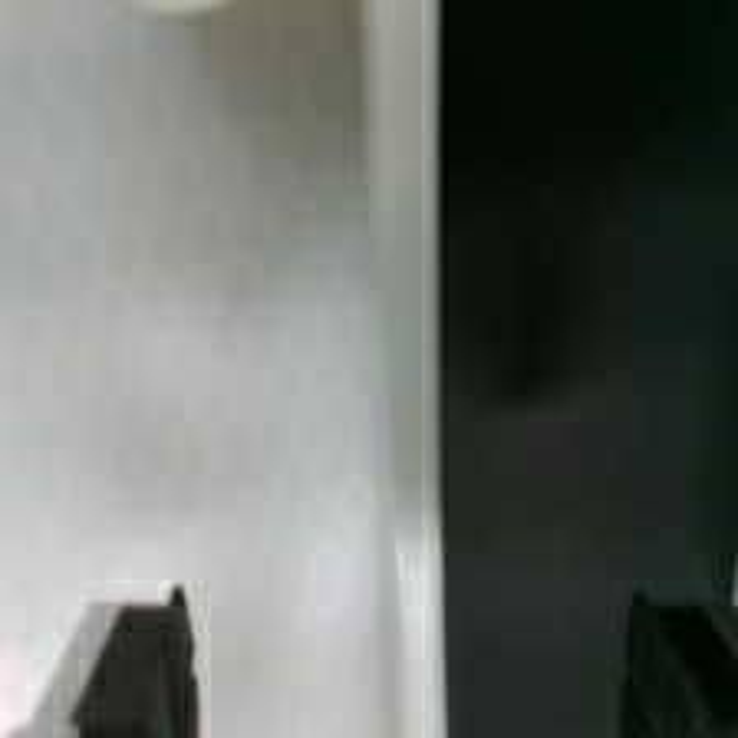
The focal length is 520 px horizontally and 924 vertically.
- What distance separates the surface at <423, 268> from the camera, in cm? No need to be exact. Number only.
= 8
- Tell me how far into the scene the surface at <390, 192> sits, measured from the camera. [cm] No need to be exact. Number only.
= 8
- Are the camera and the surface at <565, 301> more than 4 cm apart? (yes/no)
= Yes.
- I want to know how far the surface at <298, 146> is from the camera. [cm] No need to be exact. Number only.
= 9
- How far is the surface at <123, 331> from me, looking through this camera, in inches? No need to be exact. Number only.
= 4
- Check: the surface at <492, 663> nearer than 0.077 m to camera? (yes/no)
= No.
